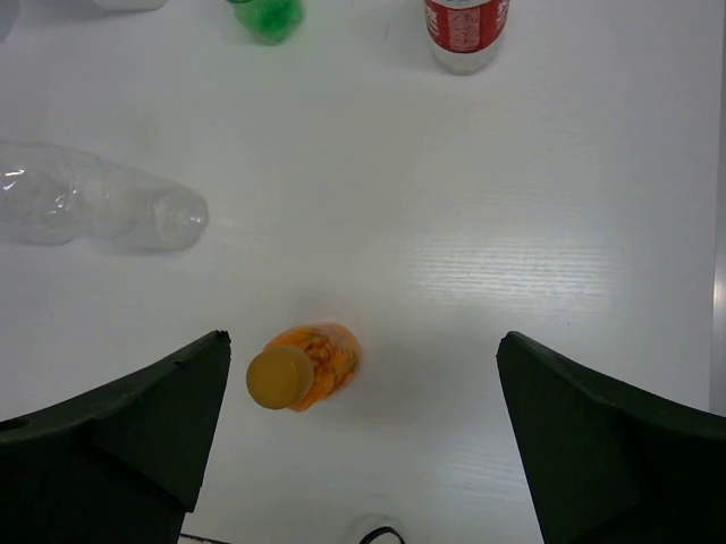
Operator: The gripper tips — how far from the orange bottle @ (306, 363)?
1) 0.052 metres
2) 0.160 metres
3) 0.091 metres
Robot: 2)
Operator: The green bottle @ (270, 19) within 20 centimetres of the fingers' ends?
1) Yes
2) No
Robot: 2)
